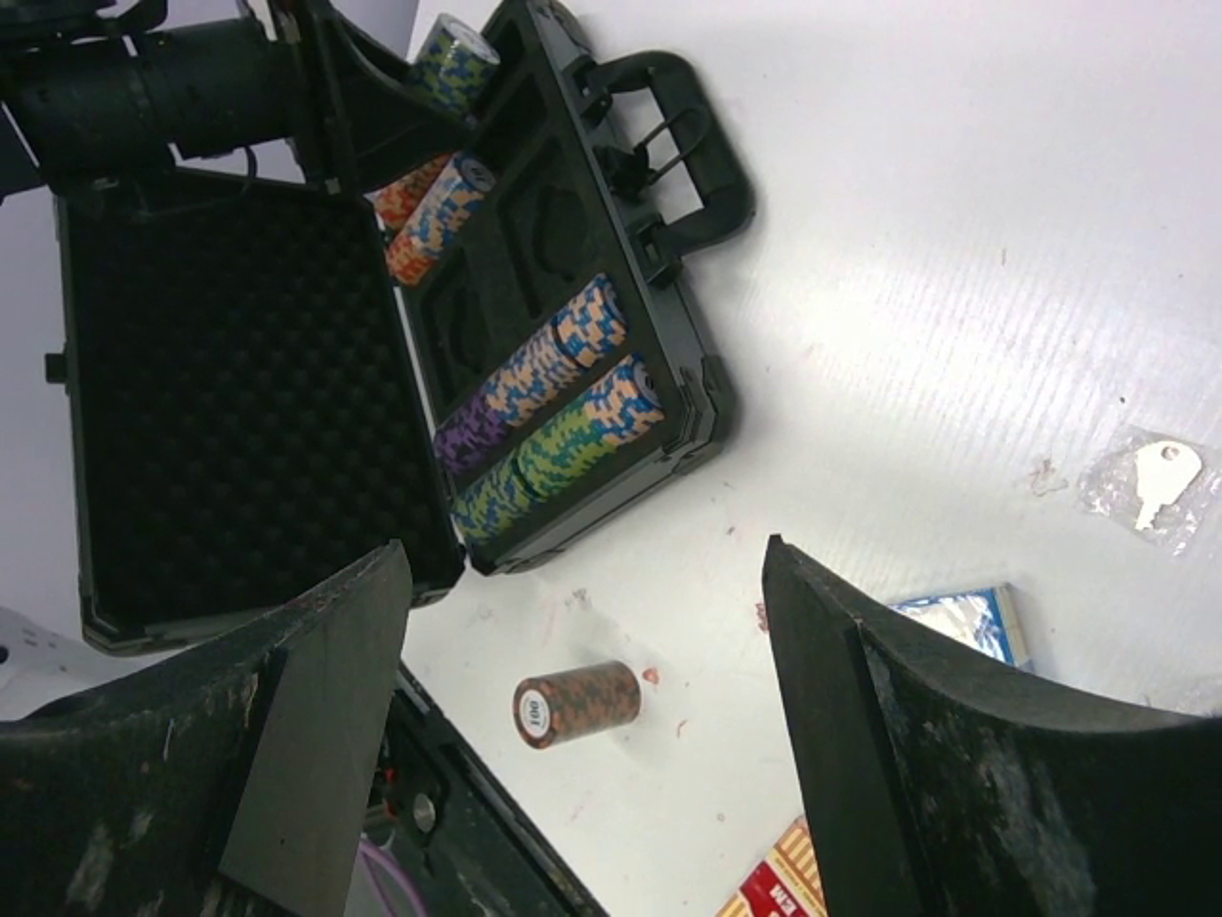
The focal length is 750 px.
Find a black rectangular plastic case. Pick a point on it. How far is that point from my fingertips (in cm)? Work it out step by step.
Where the fingertips would meet: pixel (585, 562), depth ≈ 14.9 cm
Black rectangular plastic case: pixel (252, 444), depth ≈ 47.8 cm
Forward = object depth - fingertip depth = 47.8 - 14.9 = 32.9 cm
Right of the fingertips ≈ -22.7 cm
Down from the fingertips ≈ -3.1 cm
Straight-line distance = sqrt(forward^2 + right^2 + down^2) = sqrt(32.9^2 + (-22.7)^2 + (-3.1)^2) = 40.1 cm
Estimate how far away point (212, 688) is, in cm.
8.0
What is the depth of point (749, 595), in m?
0.405
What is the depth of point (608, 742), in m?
0.477
